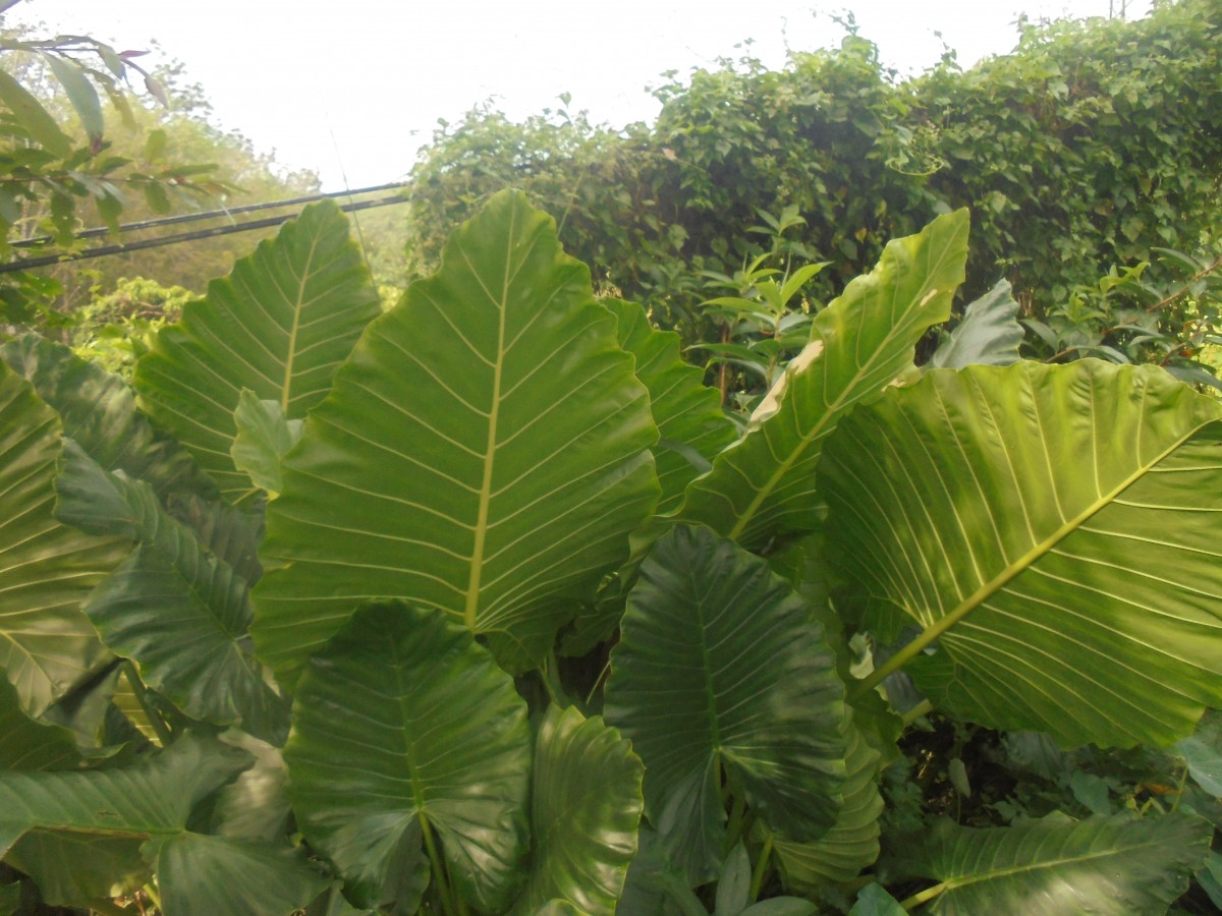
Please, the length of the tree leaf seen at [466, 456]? ~70 centimetres
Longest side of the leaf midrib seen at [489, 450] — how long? ~62 centimetres
